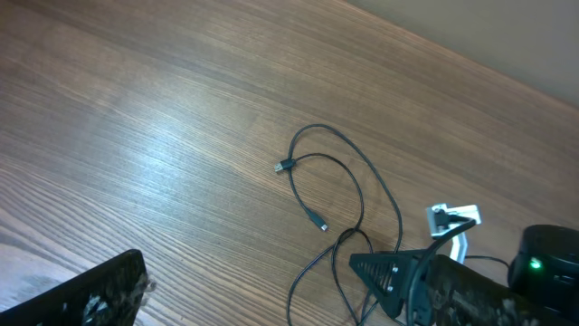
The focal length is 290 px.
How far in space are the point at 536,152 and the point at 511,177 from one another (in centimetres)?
7.4

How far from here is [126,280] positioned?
8.4cm

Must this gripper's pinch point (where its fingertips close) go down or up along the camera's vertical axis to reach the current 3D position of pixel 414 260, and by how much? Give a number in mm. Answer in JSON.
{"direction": "down", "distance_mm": 63}

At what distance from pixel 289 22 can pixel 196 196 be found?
0.344 meters

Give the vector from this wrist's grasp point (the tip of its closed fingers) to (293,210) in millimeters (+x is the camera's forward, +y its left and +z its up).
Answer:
(345, -6, -37)

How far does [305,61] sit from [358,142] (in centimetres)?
16.9

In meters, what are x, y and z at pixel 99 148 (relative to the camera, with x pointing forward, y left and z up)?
(0.429, 0.282, 0.021)

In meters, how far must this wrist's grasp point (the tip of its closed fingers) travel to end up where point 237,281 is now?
0.345

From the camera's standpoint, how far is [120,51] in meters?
0.473

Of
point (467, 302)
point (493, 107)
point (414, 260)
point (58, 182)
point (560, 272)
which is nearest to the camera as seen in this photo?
point (467, 302)

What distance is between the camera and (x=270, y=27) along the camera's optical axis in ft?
1.698

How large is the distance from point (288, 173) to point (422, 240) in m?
0.233

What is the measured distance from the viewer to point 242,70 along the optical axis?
0.490 metres

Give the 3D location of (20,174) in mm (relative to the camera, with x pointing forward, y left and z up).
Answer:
(408, 380, -15)

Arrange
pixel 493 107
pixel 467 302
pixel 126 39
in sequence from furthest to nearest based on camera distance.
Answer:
pixel 493 107 → pixel 126 39 → pixel 467 302

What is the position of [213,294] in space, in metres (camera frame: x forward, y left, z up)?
(0.399, 0.104, -0.179)

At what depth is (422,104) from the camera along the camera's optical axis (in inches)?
20.20

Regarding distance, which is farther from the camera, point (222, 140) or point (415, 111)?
point (415, 111)

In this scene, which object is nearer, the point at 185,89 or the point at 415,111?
the point at 185,89

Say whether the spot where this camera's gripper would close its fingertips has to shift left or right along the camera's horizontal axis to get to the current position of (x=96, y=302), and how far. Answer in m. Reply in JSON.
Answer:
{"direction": "left", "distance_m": 0.047}

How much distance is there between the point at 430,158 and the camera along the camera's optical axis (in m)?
0.488

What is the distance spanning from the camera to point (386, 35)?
0.542 m

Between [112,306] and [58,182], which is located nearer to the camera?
[112,306]

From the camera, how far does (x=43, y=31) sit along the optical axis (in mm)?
466

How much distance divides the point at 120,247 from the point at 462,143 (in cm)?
56.1

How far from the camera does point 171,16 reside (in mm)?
500

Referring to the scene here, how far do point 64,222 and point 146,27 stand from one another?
32.9 cm
